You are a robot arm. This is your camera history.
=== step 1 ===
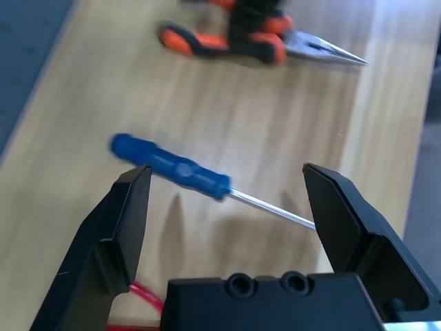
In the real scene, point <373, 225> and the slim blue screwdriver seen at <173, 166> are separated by 119 millimetres, point to point.
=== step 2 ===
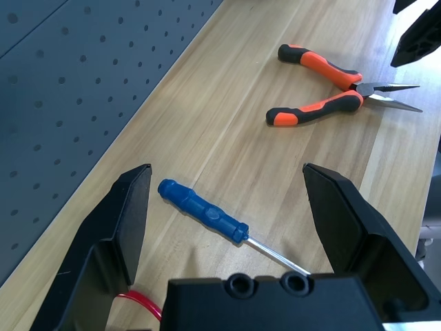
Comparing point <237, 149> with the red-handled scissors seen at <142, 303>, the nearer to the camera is the red-handled scissors seen at <142, 303>.
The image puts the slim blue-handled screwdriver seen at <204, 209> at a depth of 225 millimetres.
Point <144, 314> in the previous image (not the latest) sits 185 millimetres from the camera.
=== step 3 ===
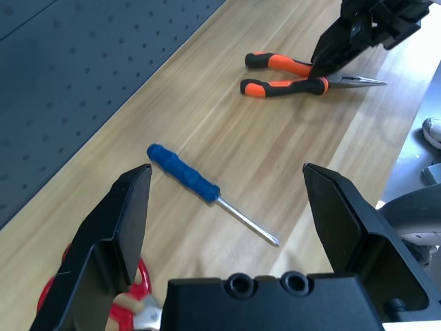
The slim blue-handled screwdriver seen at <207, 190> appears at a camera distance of 251 millimetres.
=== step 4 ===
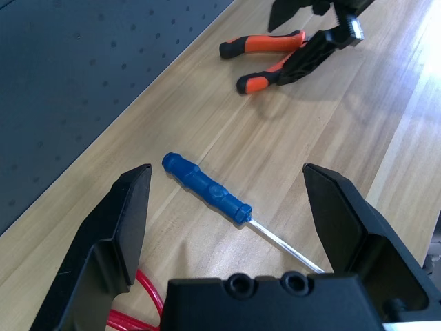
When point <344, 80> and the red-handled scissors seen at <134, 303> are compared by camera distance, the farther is point <344, 80>.
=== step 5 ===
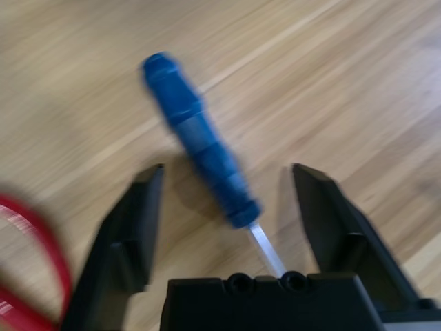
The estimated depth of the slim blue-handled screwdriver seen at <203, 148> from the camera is 109 millimetres.
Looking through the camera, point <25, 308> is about 120 millimetres away.
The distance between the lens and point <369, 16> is 139 millimetres.
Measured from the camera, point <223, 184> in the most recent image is 110 millimetres away.
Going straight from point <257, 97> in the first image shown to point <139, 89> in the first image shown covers 90 millimetres.
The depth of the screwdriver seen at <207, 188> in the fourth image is 217 millimetres.
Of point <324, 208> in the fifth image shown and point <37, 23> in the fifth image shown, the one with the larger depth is point <37, 23> in the fifth image shown.
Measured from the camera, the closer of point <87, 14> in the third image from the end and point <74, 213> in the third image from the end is point <87, 14> in the third image from the end.
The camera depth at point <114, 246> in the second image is 80 millimetres.
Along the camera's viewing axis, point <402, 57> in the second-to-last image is 289 millimetres out.
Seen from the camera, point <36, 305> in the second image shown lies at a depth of 209 millimetres.
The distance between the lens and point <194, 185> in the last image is 128 millimetres.
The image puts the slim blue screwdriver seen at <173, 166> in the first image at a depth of 172 millimetres.
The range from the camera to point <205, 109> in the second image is 290 millimetres.
